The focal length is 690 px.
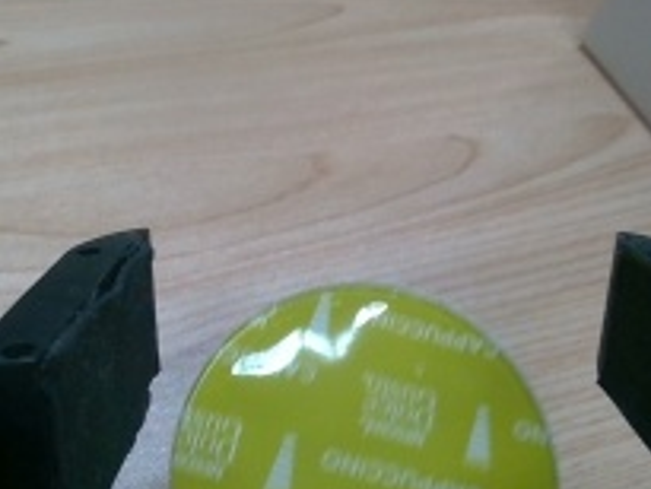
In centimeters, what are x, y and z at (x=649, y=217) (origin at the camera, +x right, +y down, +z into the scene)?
(8.3, -0.7, 17.9)

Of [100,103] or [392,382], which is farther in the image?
[100,103]

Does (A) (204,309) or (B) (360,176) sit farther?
(B) (360,176)

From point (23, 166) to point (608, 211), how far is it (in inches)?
5.70

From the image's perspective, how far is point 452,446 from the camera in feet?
0.312

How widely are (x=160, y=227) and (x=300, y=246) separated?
32 mm

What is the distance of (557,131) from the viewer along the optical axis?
0.635 ft

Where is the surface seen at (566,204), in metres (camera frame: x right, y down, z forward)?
(0.062, -0.010, 0.177)

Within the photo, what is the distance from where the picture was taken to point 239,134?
0.577ft

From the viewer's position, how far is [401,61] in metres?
0.203

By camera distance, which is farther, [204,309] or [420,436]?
[204,309]

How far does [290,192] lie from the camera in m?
0.167

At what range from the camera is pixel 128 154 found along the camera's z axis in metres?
0.167

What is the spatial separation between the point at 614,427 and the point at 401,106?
9.8cm

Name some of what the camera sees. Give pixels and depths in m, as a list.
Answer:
- shiny yellow-green foil lid [366,455]: 0.093 m

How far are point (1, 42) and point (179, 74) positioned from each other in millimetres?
49

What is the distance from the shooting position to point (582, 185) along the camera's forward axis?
7.18 inches

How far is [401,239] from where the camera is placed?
16.3 centimetres
